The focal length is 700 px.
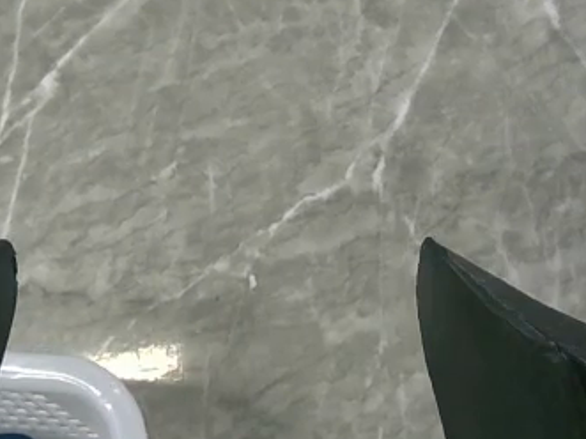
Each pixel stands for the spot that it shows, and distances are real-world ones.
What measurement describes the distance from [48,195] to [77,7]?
0.430ft

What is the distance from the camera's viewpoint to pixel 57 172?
0.414m

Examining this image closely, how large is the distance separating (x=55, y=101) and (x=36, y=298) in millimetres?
125

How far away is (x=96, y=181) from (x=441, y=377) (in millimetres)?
315

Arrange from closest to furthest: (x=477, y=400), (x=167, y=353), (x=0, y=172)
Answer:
(x=477, y=400)
(x=167, y=353)
(x=0, y=172)

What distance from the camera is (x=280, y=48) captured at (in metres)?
0.422

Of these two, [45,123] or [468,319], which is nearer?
[468,319]

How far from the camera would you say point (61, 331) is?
38.7cm

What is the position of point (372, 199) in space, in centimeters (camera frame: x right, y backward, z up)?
(4.3, -39.1, 1.2)

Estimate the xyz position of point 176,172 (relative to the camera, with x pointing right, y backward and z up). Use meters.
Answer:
(-0.069, -0.407, 0.028)

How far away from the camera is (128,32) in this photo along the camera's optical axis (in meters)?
0.436

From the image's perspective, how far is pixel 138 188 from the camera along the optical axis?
1.331 ft

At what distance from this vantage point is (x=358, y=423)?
36.1cm

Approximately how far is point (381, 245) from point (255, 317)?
0.257ft

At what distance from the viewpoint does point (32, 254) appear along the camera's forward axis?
1.316ft

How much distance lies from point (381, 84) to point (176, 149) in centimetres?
12.7

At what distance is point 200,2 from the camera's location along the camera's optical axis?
0.436m

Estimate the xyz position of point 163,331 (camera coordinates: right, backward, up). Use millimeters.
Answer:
(-71, -382, -61)

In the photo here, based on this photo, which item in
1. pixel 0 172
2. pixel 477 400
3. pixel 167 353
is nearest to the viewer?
pixel 477 400

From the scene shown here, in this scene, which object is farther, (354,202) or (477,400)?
(354,202)

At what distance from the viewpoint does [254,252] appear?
1.277 feet

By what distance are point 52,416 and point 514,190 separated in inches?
10.37

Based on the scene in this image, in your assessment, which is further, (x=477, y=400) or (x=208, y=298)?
(x=208, y=298)
